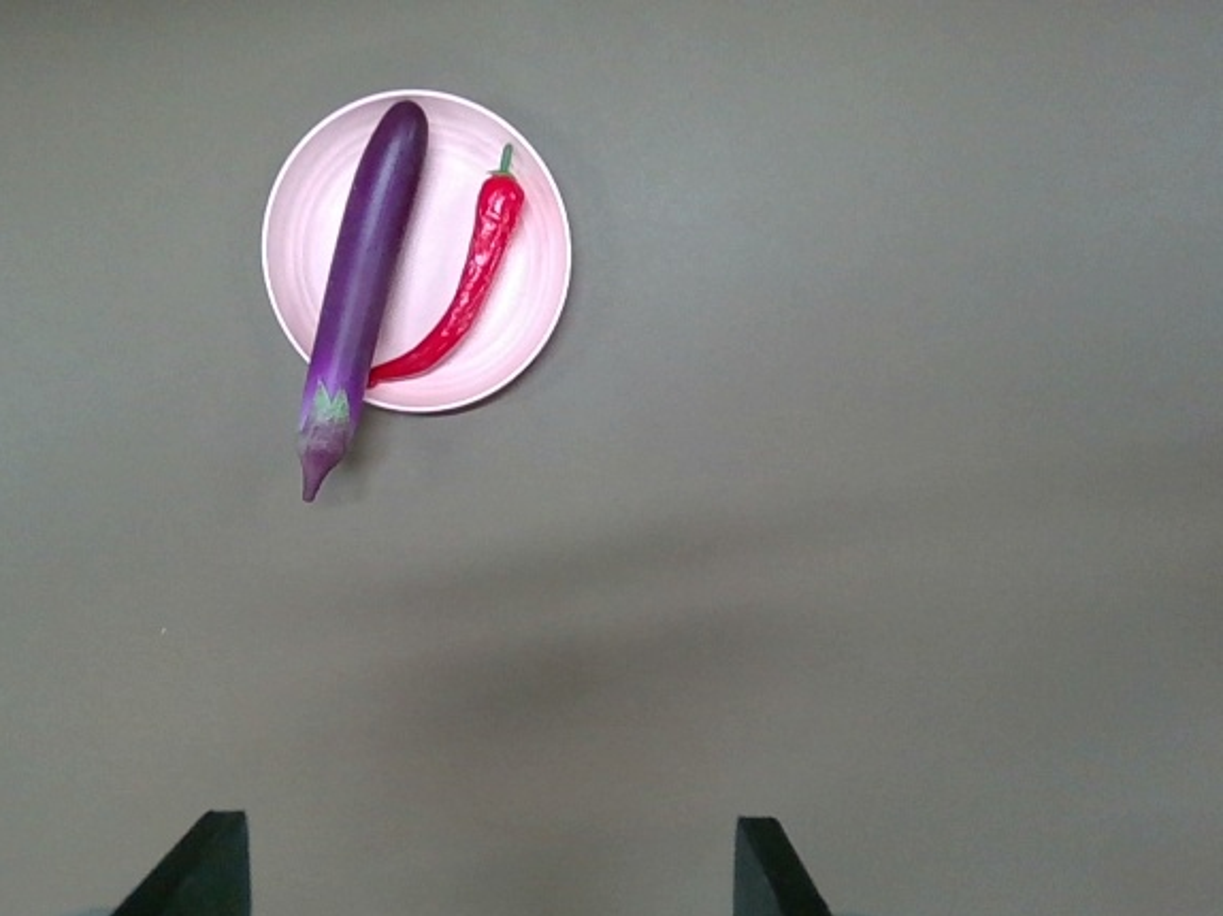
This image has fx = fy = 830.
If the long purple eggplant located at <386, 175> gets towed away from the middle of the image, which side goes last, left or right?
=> Right.
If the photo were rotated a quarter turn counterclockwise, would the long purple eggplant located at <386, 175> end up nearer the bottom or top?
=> Bottom.
